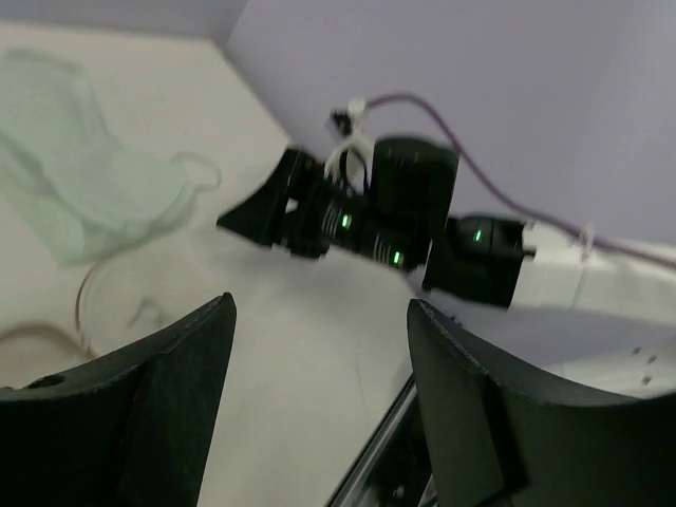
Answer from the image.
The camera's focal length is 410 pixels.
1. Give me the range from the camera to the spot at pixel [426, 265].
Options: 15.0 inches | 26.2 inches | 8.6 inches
15.0 inches
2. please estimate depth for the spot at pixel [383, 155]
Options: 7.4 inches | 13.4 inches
13.4 inches
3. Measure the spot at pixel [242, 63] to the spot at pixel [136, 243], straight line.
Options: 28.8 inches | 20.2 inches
20.2 inches
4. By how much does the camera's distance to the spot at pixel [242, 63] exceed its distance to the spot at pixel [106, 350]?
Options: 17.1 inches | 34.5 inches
17.1 inches
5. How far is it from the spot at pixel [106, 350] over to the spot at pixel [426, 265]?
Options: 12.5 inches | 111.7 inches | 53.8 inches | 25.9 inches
12.5 inches
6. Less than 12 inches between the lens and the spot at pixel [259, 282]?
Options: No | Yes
No
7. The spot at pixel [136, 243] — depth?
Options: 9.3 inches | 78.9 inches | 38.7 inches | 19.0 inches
19.0 inches
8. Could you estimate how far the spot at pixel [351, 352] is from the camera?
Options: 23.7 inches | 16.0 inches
23.7 inches
